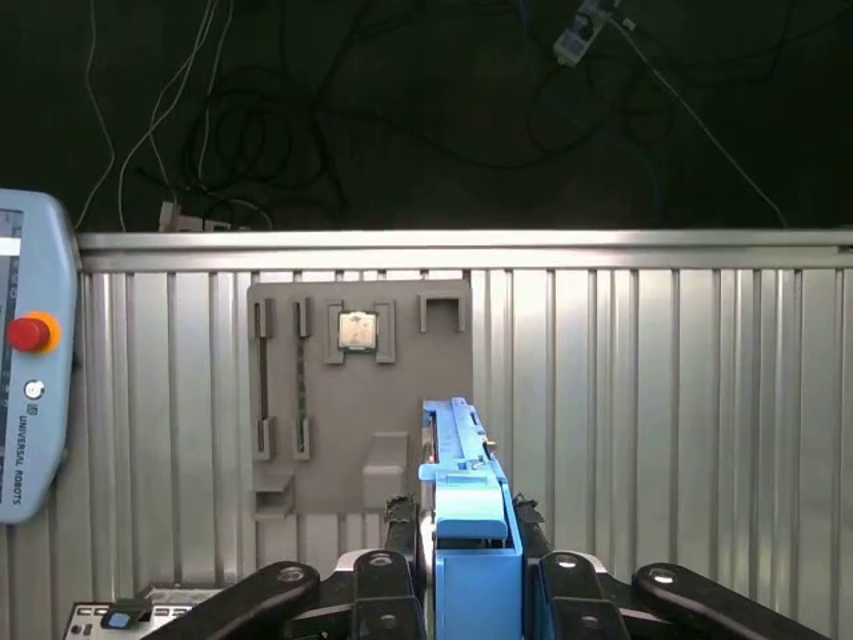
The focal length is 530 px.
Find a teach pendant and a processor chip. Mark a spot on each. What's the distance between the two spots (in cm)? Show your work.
Teach pendant: pixel (27, 379), depth ~ 45.7 cm
Processor chip: pixel (356, 330), depth ~ 47.5 cm
Offset across the image ~ 29.0 cm
Depth offset = 47.5 - 45.7 = 1.8 cm
Total distance = sqrt(offset across the image**2 + depth offset**2) = sqrt(29.0**2 + 1.8**2) = 29.1 cm
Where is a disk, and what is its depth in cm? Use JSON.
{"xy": [468, 459], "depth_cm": 16.4}
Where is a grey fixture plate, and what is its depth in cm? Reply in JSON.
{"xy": [400, 387], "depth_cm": 48.9}
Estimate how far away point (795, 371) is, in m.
0.501
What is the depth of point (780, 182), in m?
1.325
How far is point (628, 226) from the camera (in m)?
1.322
